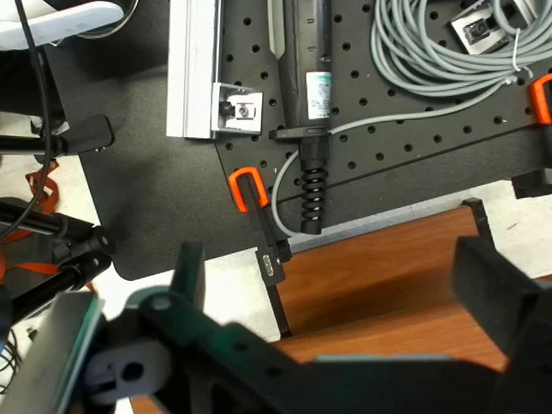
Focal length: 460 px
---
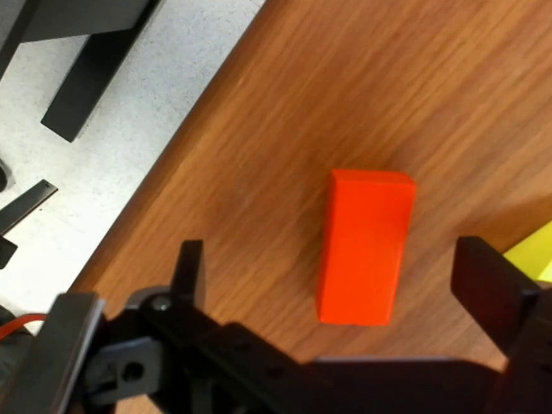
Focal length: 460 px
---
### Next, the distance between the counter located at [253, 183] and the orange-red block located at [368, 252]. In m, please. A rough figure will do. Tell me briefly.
0.05 m or so.

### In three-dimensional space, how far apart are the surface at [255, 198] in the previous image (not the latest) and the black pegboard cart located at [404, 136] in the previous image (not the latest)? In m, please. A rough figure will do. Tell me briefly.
I'd say 0.15 m.

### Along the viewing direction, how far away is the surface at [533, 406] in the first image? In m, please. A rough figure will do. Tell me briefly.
0.07 m or so.

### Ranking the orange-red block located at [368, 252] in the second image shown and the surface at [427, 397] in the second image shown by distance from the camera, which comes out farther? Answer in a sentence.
The orange-red block located at [368, 252] in the second image shown sits farther back.

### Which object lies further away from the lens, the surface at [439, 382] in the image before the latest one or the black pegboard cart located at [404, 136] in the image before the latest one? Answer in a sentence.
My answer is the black pegboard cart located at [404, 136] in the image before the latest one.

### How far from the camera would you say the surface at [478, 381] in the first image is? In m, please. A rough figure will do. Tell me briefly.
0.09 m, roughly.

